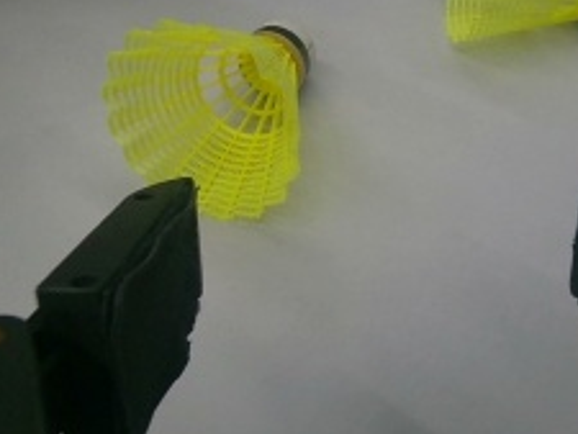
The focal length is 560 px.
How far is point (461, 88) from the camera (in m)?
0.22
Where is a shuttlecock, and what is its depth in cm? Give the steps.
Position in the image: (193, 127)
Endpoints: (108, 117), (295, 121)
Size in pixels = sqrt((295 - 108)^2 + (121 - 117)^2) = 187 px
Real size ≈ 5.8 cm
Depth = focal length * real size / size in pixels = 560 * 5.8 / 187 = 17.4 cm
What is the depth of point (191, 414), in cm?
13.9
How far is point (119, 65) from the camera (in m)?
0.17
